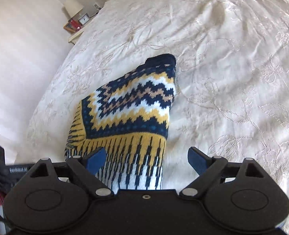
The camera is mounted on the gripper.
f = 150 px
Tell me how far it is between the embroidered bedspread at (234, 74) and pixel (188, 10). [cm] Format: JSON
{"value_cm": 31.5}

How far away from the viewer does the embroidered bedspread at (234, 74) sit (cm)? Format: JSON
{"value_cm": 20.1}

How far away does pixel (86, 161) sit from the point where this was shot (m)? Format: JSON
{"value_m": 0.092}

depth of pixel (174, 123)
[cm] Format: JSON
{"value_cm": 22.0}

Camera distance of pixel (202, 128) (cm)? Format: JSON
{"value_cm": 19.3}

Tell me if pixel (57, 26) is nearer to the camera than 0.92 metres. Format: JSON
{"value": false}

